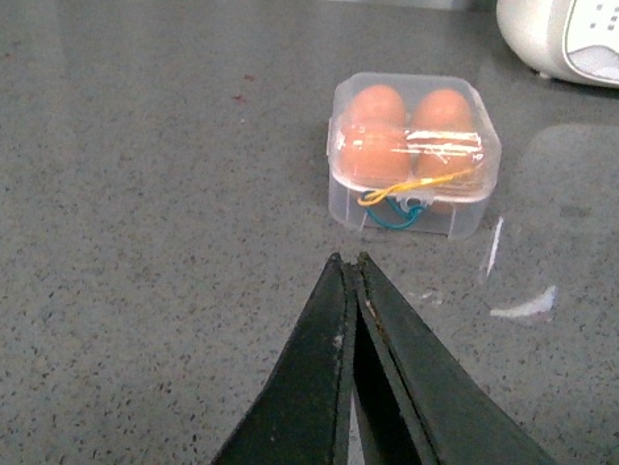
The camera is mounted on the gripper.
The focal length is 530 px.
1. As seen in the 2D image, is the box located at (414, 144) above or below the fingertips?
above
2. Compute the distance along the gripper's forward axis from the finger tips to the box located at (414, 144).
roughly 7.6 inches
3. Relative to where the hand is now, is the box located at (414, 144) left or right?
right
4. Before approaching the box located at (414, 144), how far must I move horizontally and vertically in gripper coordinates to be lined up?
2.4 inches right, 3.0 inches down
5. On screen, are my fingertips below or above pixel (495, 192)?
below
